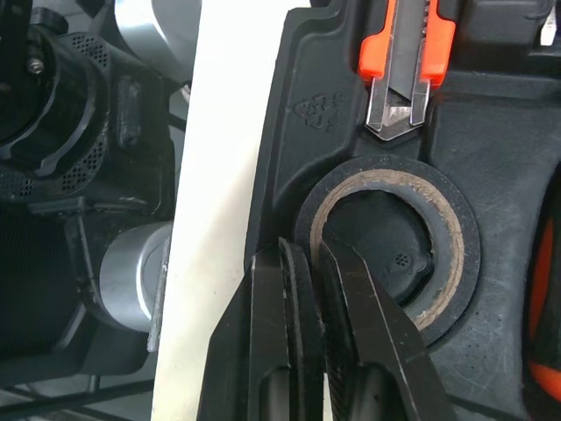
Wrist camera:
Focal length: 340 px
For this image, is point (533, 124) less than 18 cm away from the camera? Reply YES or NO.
YES

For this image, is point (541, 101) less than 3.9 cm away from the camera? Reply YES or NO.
NO

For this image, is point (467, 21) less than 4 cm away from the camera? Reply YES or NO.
NO

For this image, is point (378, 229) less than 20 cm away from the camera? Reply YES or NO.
YES

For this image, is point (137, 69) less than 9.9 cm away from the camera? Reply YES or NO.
NO

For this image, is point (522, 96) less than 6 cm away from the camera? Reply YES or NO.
NO

